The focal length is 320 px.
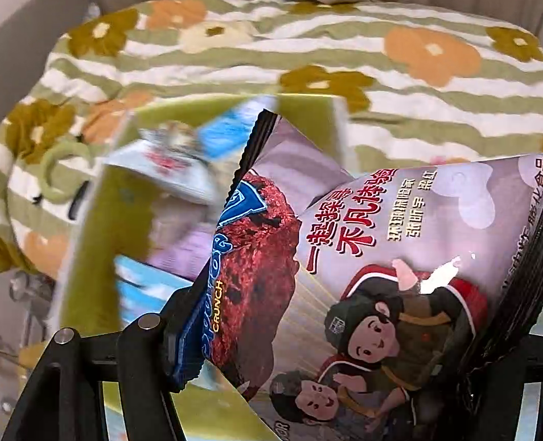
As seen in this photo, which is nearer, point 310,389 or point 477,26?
point 310,389

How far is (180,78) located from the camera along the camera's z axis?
0.82 m

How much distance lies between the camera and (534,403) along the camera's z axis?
0.650 ft

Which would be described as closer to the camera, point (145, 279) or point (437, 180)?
point (437, 180)

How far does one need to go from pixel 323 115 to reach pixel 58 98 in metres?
0.86

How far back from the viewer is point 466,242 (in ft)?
0.20

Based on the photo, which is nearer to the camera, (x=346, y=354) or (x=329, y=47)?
(x=346, y=354)

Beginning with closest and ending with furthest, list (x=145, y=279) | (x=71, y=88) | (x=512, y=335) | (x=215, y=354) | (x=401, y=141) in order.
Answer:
(x=512, y=335)
(x=215, y=354)
(x=145, y=279)
(x=401, y=141)
(x=71, y=88)

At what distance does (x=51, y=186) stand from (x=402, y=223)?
927 millimetres

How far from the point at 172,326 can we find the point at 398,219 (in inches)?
2.78

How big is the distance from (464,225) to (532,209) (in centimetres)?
1.8

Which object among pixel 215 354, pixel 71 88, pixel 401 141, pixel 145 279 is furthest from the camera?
pixel 71 88

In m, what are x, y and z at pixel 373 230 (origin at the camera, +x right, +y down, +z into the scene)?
(0.025, 0.003, 0.075)

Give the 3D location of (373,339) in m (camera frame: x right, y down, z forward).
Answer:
(0.023, 0.029, 0.068)

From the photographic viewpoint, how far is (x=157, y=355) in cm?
7.9

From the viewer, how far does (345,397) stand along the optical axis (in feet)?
0.23

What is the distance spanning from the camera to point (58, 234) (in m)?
0.70

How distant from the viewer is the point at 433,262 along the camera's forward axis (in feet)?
0.21

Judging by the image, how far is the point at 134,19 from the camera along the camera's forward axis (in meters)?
0.90

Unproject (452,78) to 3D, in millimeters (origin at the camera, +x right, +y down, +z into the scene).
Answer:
(465, -365, 662)

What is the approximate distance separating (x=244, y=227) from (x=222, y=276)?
0.055ft

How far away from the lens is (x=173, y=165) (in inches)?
11.39

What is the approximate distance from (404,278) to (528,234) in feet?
0.10
